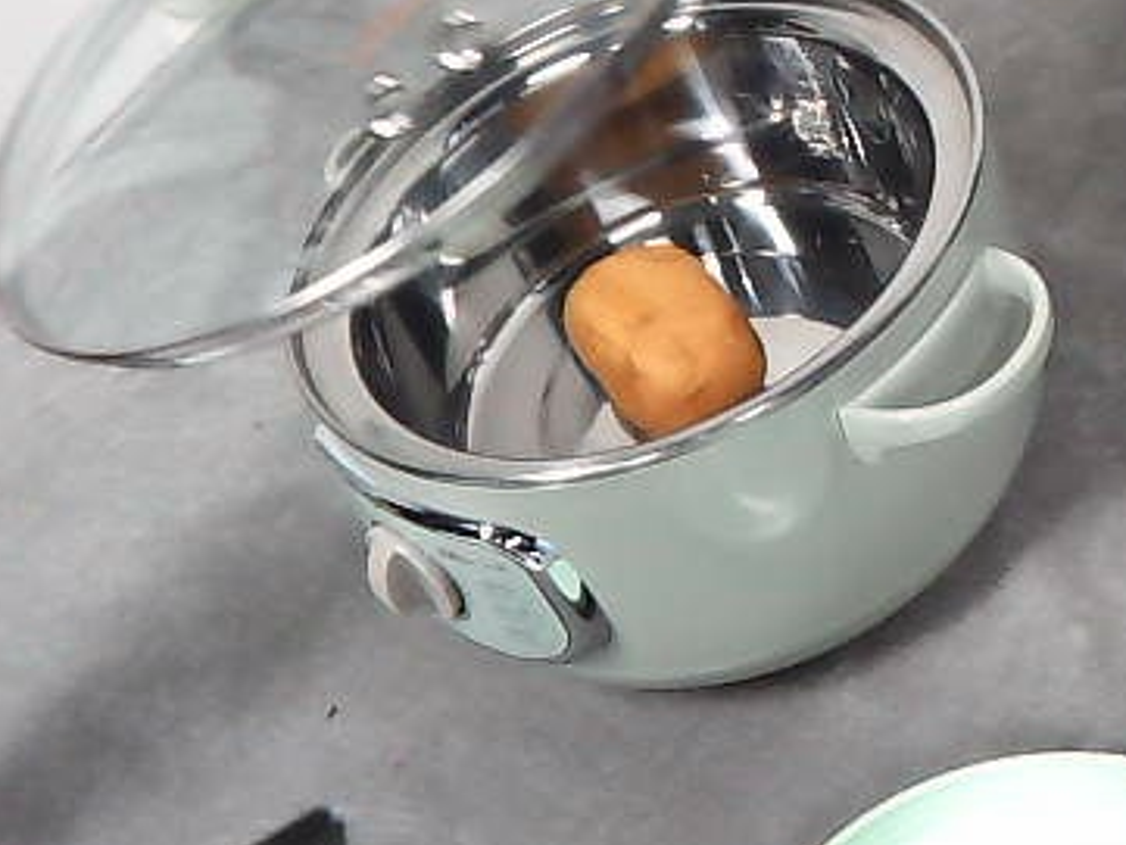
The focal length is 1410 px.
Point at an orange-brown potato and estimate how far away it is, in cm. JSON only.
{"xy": [665, 338], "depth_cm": 46.6}
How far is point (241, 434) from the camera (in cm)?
65.7
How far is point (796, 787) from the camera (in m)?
0.46
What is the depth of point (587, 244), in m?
0.53
